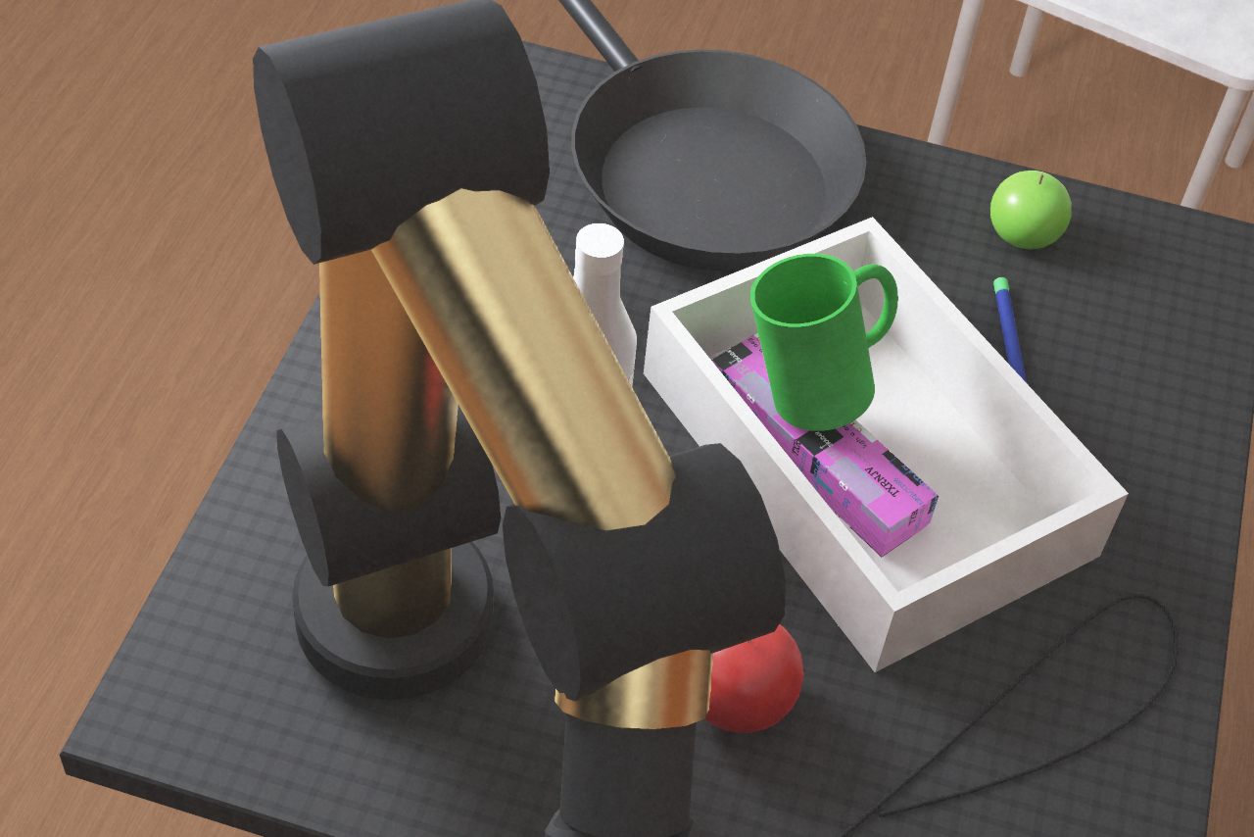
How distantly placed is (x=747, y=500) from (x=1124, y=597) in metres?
0.513

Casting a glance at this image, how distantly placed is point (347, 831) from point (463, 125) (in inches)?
20.61

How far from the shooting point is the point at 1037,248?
5.005 feet

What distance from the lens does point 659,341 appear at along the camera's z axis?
1.381 metres

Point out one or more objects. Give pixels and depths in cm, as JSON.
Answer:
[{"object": "box", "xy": [838, 461], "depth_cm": 133.9}, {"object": "pen", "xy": [1009, 326], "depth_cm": 147.1}]

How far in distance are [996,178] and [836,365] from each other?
0.379 m

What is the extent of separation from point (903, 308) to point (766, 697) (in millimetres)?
376

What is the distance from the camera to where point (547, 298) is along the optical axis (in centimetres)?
87.5

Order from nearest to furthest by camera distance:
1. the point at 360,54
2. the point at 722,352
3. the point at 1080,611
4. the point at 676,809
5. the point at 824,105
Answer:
the point at 360,54, the point at 676,809, the point at 1080,611, the point at 722,352, the point at 824,105

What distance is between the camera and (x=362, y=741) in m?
1.217

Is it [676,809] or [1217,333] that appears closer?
[676,809]

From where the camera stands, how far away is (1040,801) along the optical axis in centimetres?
122.3

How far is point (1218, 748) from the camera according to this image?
2.349m

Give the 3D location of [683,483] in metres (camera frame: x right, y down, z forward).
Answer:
(0.027, 0.032, 0.915)

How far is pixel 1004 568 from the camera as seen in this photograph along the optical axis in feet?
4.162

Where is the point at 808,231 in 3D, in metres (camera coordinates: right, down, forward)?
(0.147, -0.151, 1.532)

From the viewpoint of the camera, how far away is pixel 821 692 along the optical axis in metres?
1.263

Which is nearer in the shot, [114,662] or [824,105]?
[114,662]
